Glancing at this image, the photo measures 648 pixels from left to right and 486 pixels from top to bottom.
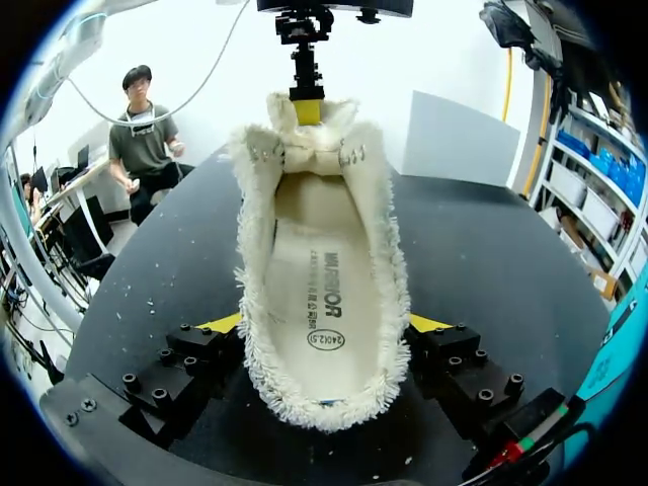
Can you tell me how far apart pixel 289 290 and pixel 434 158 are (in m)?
0.324

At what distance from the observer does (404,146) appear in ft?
0.965

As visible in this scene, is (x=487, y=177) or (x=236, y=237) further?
(x=487, y=177)

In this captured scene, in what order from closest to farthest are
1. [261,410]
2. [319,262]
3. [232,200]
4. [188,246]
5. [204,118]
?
1. [261,410]
2. [319,262]
3. [188,246]
4. [232,200]
5. [204,118]

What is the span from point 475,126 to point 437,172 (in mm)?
118

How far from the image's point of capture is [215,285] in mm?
143

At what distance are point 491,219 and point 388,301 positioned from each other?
0.858 feet

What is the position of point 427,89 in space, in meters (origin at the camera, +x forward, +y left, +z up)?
(1.166, -0.773, 1.121)

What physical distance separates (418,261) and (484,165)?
321 mm

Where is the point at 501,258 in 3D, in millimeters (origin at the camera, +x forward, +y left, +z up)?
(169, -189, -20)

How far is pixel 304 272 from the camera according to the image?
12.3cm

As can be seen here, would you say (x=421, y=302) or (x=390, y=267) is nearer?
(x=390, y=267)

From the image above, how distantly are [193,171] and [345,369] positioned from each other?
409 mm

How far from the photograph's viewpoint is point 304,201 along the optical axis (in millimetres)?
161

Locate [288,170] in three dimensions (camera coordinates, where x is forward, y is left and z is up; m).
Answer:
(0.168, 0.030, 0.057)

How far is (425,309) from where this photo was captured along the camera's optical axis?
0.428 ft

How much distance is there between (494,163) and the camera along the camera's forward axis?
1.016 ft

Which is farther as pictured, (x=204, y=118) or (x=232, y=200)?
(x=204, y=118)

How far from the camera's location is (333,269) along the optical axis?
125 mm

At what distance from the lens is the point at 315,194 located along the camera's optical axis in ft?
0.533

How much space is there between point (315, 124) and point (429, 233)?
0.504ft

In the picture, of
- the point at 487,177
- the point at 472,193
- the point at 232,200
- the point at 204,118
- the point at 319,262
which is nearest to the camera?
the point at 319,262

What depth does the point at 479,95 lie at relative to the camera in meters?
1.125
